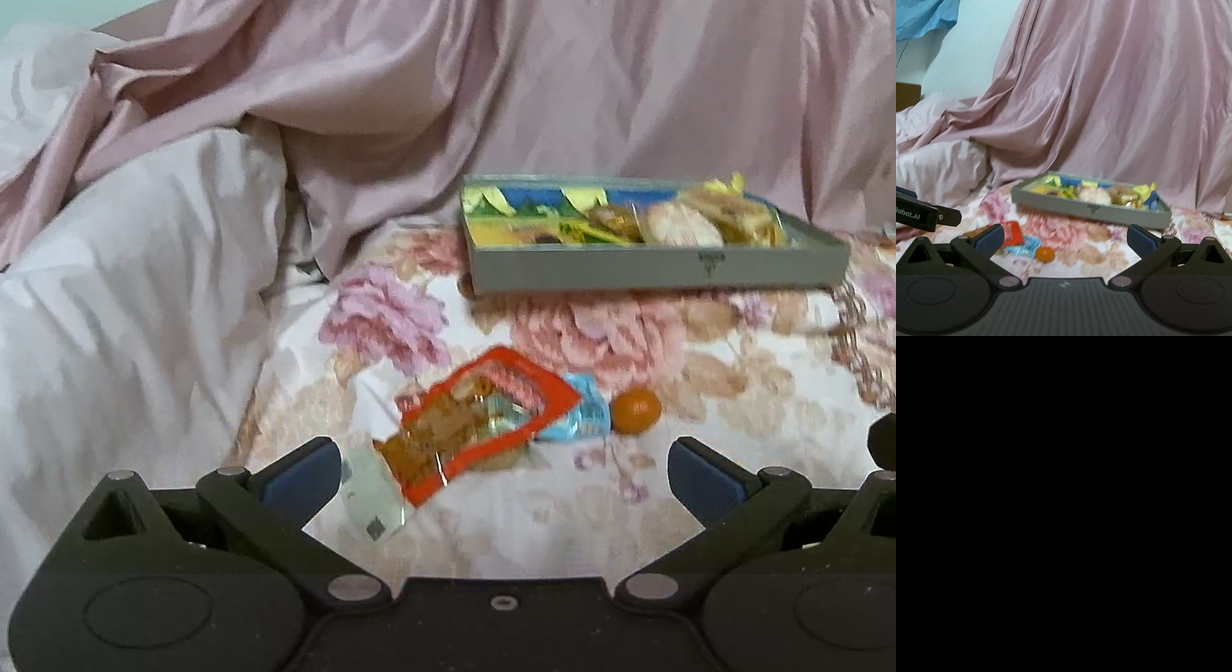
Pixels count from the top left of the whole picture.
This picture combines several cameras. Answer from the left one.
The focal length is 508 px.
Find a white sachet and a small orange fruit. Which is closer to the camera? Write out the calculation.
White sachet: pixel (372, 496), depth ≈ 28.2 cm
Small orange fruit: pixel (636, 411), depth ≈ 33.5 cm
Comparison: 28.2 < 33.5
Closer to the camera: white sachet
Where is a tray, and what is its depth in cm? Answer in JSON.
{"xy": [655, 263], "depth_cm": 36.0}
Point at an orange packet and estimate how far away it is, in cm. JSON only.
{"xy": [478, 422], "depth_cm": 30.3}
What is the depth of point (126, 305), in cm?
20.7
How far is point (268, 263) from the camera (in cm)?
38.1
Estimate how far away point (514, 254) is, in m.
0.346
